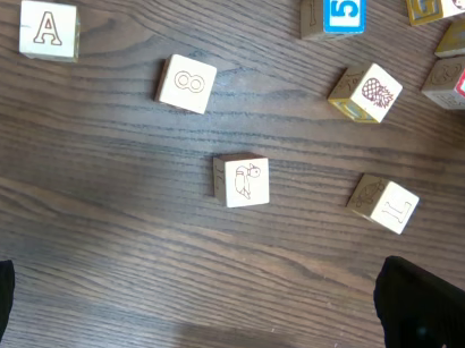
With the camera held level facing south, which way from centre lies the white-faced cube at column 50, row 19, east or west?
East.

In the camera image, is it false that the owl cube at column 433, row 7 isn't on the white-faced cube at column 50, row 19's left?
No.

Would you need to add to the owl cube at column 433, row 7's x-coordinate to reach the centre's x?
No.

